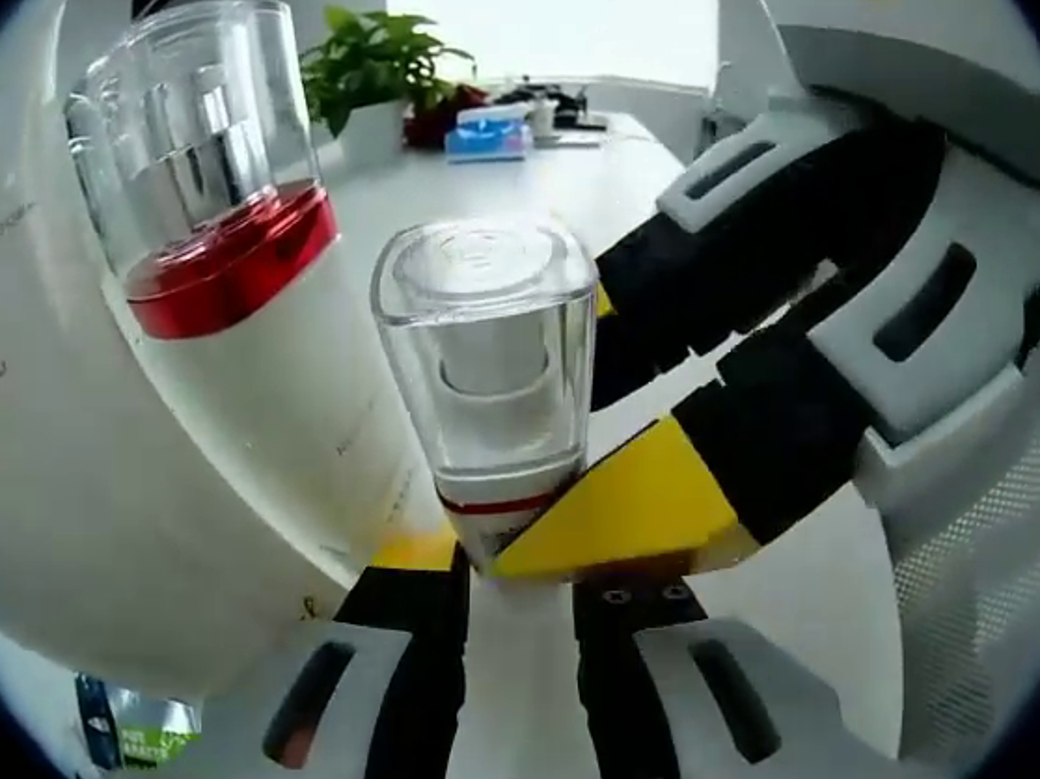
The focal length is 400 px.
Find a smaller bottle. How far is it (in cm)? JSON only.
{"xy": [483, 304], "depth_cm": 4.9}
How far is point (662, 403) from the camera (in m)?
0.186
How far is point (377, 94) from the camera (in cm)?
56.4
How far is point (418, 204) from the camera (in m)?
0.445
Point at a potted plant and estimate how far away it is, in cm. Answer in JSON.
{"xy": [371, 68], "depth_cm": 51.5}
